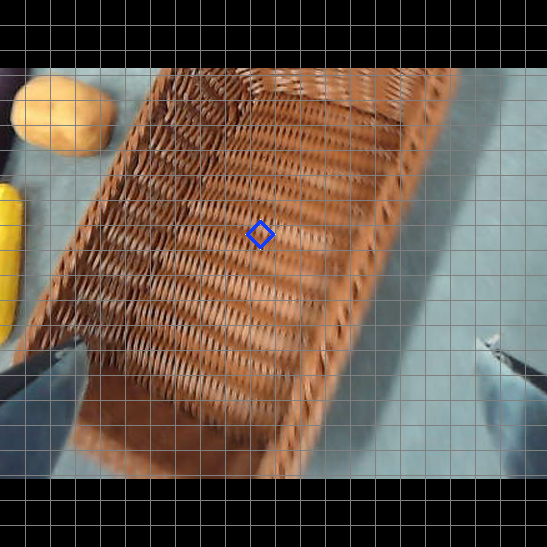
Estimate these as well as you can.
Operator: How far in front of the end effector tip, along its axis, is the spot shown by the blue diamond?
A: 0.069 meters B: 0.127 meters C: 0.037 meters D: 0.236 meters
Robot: D
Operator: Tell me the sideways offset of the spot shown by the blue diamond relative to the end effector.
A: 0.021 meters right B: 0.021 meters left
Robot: B
